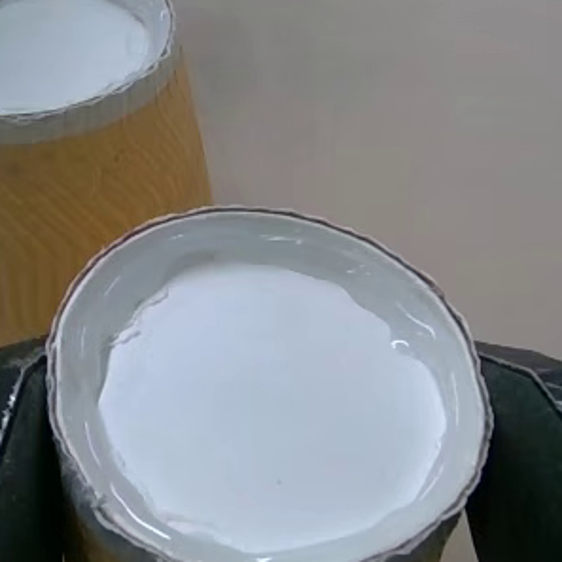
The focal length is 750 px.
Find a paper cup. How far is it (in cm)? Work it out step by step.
Location: (271, 415)
Edge pixels: (49, 366), (457, 512)
Apparent size = √((457 − 49)² + (512 − 366)²) = 433 px
True size ≈ 4.5 cm
Depth = focal length × true size / apparent size = 750 × 4.5 / 433 = 7.8 cm
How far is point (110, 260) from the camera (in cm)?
9.2
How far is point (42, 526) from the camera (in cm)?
7.9
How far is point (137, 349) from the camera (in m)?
0.09
